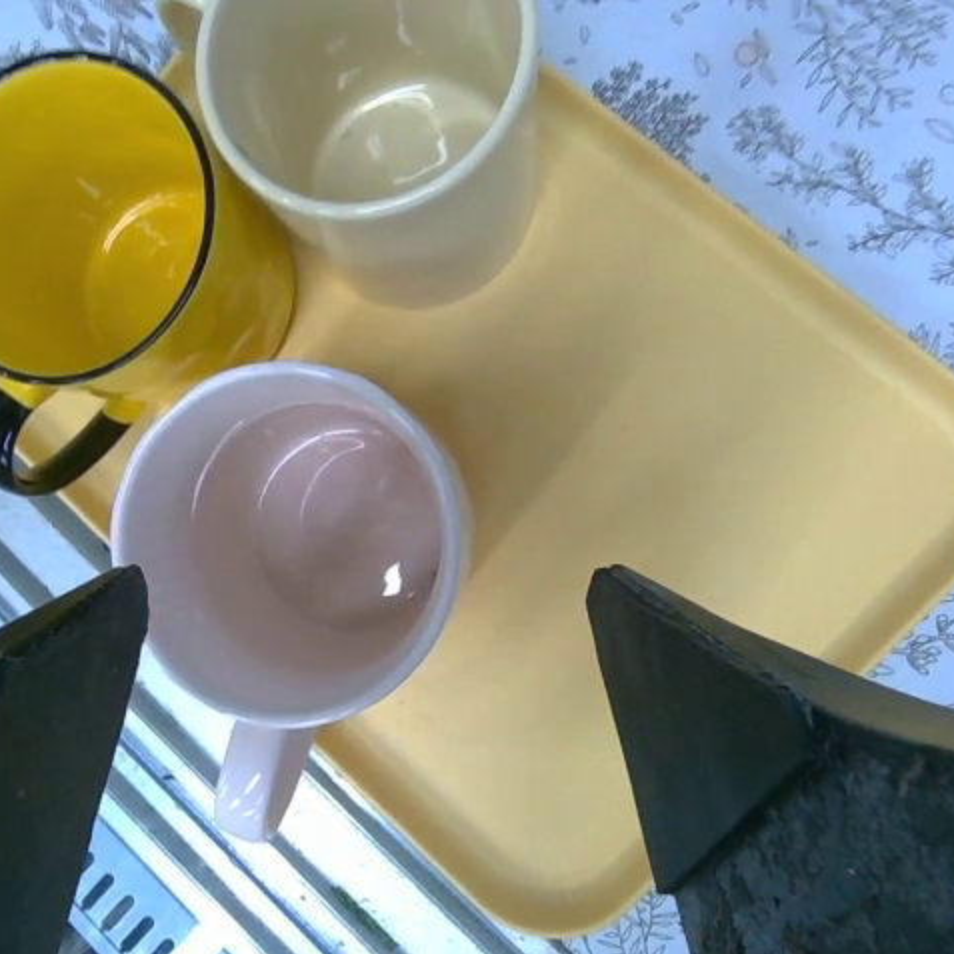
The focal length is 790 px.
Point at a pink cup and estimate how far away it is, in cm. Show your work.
Position in the image: (287, 681)
Edge pixels: (131, 462), (394, 687)
Size in the image = √((394 − 131)² + (687 − 462)²) = 346 px
True size ≈ 8.4 cm
Distance from the camera = focal length × true size ÷ size in the image = 790 × 8.4 ÷ 346 = 19.2 cm
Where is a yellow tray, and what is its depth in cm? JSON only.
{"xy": [665, 401], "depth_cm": 25.4}
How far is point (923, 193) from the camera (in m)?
0.242
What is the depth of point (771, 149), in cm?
25.1
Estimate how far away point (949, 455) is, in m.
0.237
